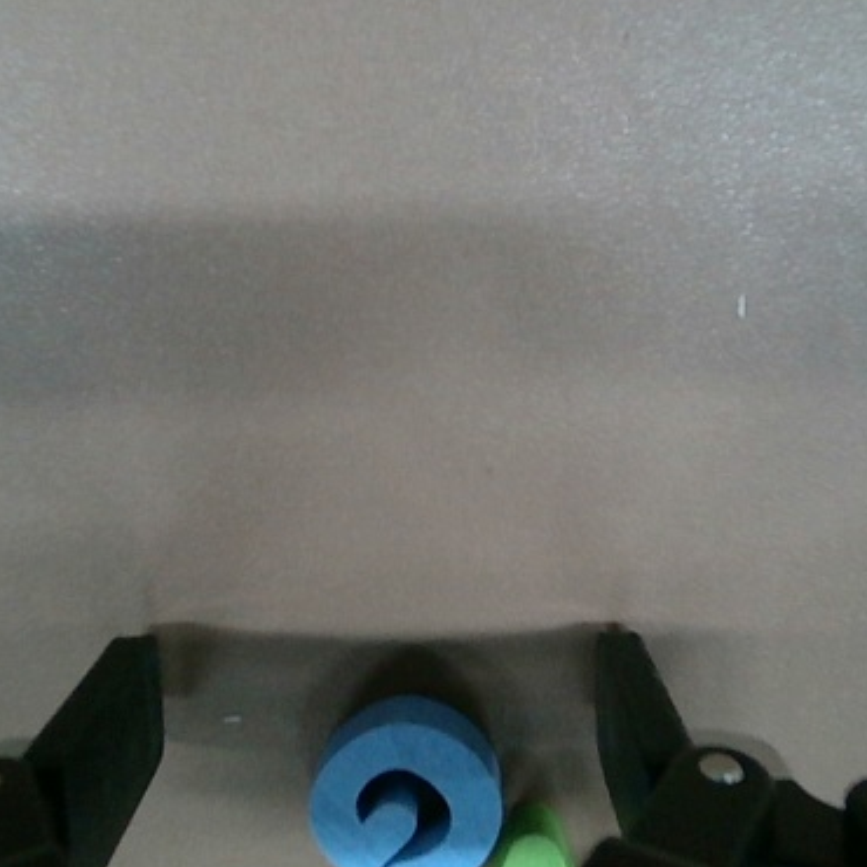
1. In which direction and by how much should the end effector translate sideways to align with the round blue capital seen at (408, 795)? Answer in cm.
right by 0.6 cm
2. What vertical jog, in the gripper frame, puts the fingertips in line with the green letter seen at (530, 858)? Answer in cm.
down by 2.5 cm
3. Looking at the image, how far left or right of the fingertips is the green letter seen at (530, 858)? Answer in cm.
right by 2.6 cm
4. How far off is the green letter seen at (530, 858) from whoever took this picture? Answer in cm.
14.9 cm
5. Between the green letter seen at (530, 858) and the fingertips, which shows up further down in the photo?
the green letter seen at (530, 858)
